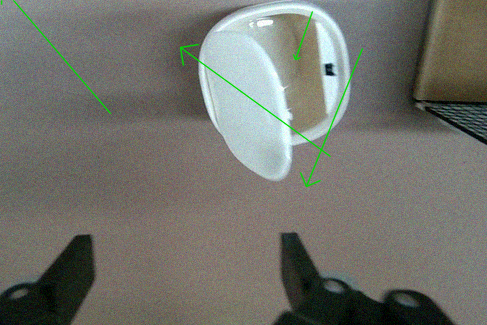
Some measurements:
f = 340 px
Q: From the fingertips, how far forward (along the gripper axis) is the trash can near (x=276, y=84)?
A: The fingertips would draw even with the trash can near (x=276, y=84) after a forward move of 4.8 inches.
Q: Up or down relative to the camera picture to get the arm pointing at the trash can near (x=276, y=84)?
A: In this camera frame, the fingers aim at the trash can near (x=276, y=84) once they move up.
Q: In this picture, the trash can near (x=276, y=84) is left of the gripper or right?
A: Compared with the jaws, the trash can near (x=276, y=84) is off to the right.
